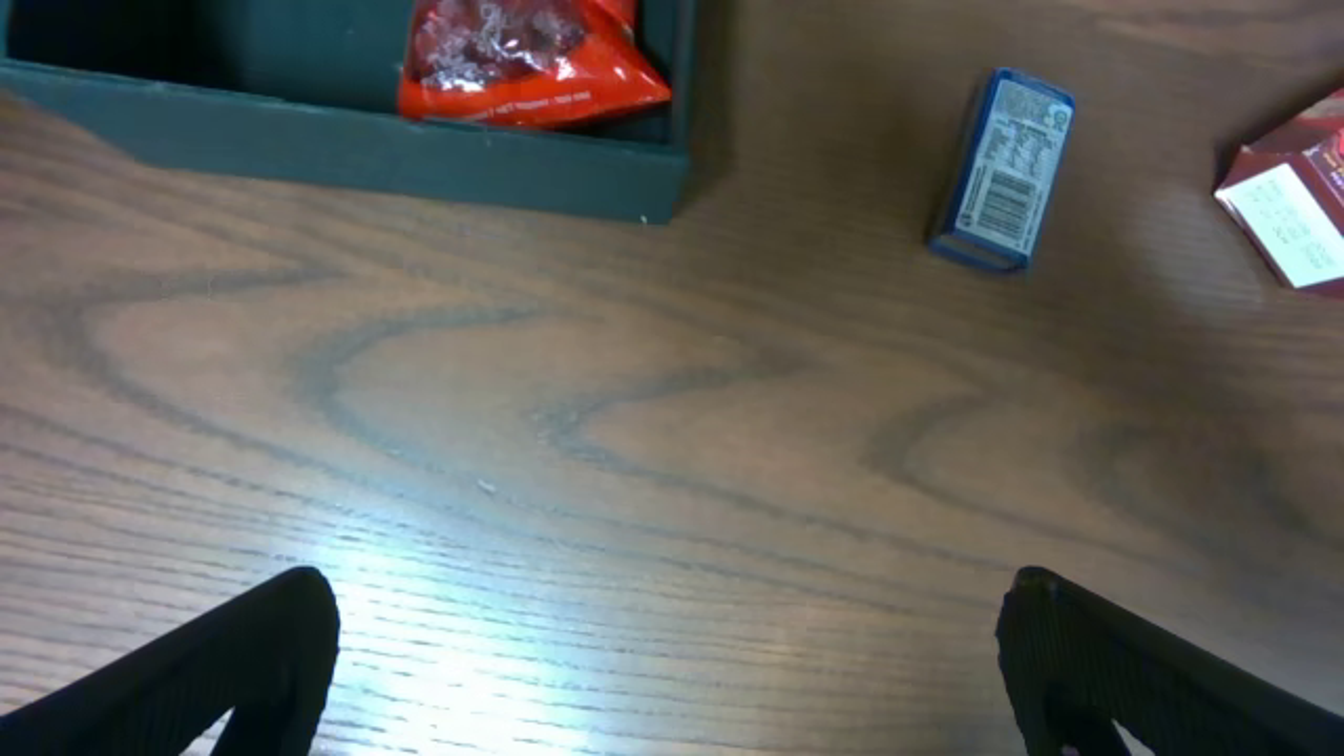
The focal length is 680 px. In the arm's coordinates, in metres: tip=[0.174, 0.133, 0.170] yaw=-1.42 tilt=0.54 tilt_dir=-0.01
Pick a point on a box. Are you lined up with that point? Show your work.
Box: pixel (988, 227)
Spot straight below the gripper: (622, 507)
Offset right in the picture ≈ 0.146 m
Offset up in the picture ≈ 0.114 m
Picture right, in the arm's axes = (cos(yaw), sin(yaw)) = (cos(-1.42), sin(-1.42)) = (0.150, -0.989)
Picture up, in the arm's axes = (-sin(yaw), cos(yaw)) = (0.989, 0.150)
Move = offset right · picture right + offset up · picture up = 0.146 · (0.150, -0.989) + 0.114 · (0.989, 0.150) = (0.135, -0.127) m
New position = tip + move = (0.174, 0.133) + (0.135, -0.127) = (0.309, 0.006) m
Distance to move = √(0.135² + (-0.127)²) = 0.185 m
Lined up (within 0.02 m)? 0.185 ≥ 0.02, so no
